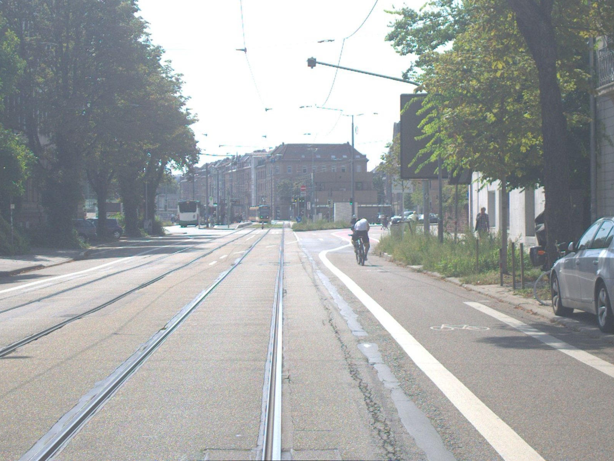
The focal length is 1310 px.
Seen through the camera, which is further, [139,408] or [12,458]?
[139,408]

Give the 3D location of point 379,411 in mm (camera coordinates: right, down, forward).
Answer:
(563, 1393, 10232)

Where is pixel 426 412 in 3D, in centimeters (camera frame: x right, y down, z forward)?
(92, 139, 1012)

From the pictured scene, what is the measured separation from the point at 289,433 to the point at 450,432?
3.71ft

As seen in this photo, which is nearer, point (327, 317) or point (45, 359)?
point (45, 359)

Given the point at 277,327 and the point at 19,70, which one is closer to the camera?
the point at 277,327

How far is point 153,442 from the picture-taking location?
883 cm

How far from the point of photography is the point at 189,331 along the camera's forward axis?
1733 cm

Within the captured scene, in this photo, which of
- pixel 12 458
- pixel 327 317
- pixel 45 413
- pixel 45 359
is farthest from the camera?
pixel 327 317

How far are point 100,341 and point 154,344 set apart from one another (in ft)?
2.38

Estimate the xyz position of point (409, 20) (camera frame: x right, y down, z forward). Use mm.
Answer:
(3054, -6215, 39223)

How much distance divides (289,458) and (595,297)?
10.2 meters

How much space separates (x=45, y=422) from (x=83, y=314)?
10.9m

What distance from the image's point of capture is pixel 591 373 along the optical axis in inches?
505

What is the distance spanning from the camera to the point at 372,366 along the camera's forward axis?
13.2m

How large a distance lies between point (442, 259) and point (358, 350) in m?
21.5

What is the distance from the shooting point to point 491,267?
31.8 m

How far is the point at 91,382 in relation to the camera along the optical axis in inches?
476

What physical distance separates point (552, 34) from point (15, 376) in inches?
486

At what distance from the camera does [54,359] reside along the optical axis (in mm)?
13750

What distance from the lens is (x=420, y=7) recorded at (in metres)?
39.9

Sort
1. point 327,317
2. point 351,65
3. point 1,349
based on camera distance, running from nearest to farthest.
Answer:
point 1,349 < point 327,317 < point 351,65

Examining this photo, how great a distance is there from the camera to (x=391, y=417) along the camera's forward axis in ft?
32.4
